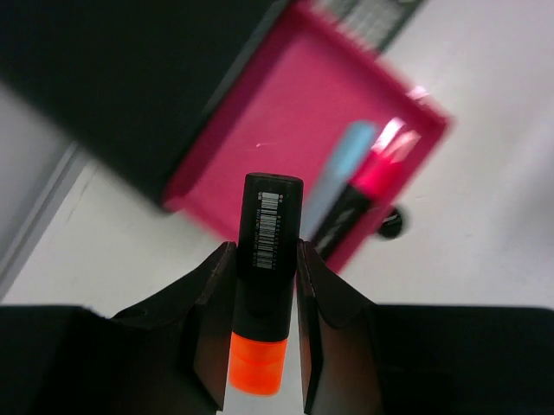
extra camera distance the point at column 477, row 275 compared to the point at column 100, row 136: 12.7 centimeters
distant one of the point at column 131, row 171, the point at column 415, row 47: the point at column 415, row 47
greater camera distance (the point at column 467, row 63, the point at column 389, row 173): the point at column 467, row 63
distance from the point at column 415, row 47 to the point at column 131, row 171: 32.4 centimeters
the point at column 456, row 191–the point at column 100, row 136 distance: 34.0 centimeters
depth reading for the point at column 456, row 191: 36.1 centimeters
